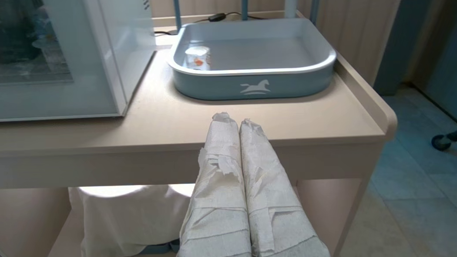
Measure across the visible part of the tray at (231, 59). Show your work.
Actual span ≈ 33.0 cm
Edge pixels: (168, 62), (336, 56)
Span in the image = √((336 − 168)² + (62 − 56)²) = 168 px
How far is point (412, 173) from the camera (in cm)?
152.1
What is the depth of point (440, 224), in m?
1.306
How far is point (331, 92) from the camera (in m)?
0.556
